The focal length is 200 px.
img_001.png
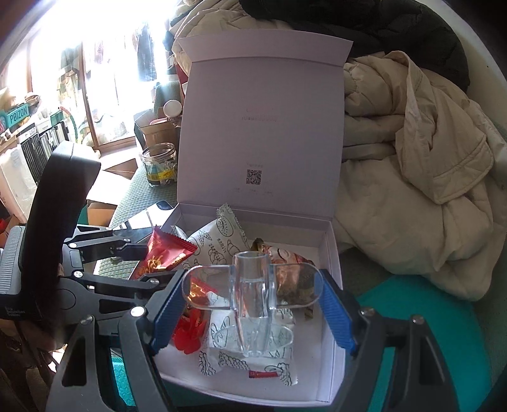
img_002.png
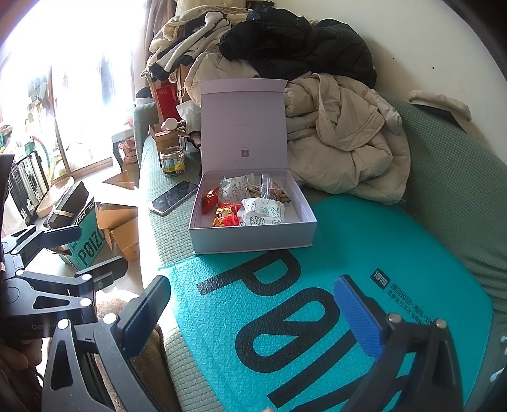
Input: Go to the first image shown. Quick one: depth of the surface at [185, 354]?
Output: Depth: 15.7 centimeters.
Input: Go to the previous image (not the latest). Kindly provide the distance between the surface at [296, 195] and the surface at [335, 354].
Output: 19.4 centimeters
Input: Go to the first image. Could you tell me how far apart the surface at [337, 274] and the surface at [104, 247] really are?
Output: ~23.7 centimeters
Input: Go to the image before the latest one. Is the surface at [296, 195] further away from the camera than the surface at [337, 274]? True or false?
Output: True
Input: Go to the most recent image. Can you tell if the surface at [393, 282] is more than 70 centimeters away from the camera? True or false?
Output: False
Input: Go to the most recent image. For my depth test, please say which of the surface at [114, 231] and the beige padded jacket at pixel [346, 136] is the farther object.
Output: The surface at [114, 231] is further away.
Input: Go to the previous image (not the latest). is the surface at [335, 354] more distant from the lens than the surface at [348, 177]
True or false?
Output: False
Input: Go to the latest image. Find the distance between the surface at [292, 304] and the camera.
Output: I'd estimate 27.5 centimeters.
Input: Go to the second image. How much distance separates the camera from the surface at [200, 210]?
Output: Roughly 41.3 centimeters.
